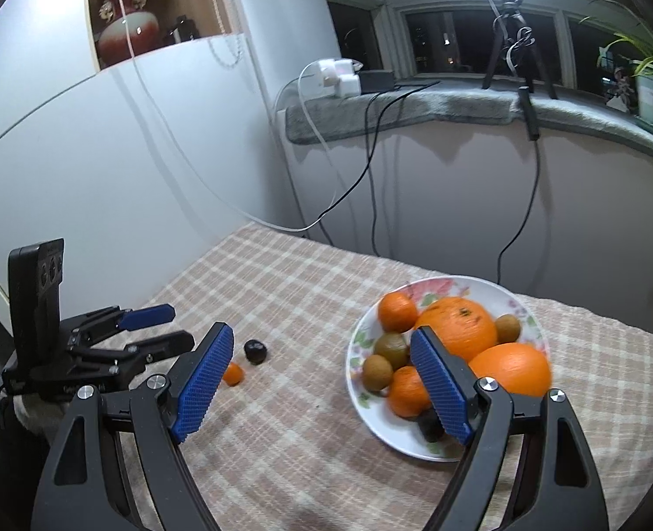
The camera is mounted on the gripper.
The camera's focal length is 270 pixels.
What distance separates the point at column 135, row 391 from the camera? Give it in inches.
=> 2.4
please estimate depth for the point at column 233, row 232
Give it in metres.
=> 0.521
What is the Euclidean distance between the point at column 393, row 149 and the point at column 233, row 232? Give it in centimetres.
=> 34.3
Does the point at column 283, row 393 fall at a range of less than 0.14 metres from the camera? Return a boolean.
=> false
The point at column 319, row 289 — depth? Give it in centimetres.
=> 33.2
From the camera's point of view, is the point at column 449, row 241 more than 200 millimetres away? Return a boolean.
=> true
